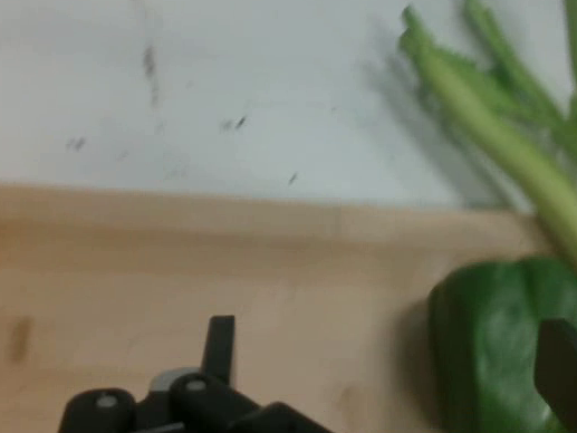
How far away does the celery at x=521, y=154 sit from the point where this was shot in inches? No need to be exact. 13
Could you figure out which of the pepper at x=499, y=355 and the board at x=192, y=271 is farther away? board
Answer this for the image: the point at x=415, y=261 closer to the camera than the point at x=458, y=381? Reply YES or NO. NO.
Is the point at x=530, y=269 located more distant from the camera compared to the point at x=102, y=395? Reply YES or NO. YES.
